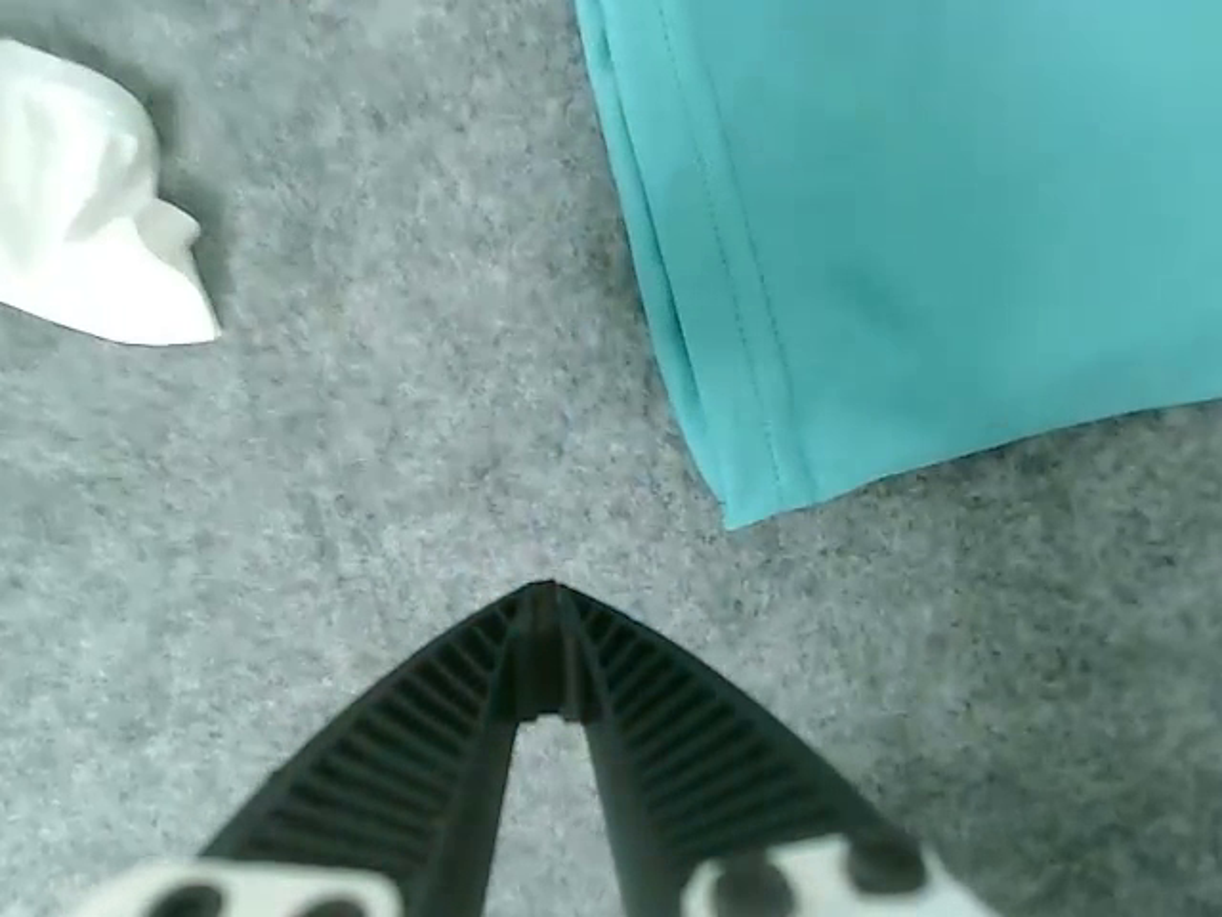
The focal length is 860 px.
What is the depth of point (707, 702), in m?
0.102
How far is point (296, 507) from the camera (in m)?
0.203
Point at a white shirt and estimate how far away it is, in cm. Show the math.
Pixel: (94, 230)
Opposite edges: (109, 79), (109, 339)
Span in pixels = 339 - 79 = 260 px
Physical span ≈ 5.4 cm
Distance = focal length × physical span / span in pixels = 860 × 5.4 / 260 = 17.9 cm
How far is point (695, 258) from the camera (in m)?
0.184
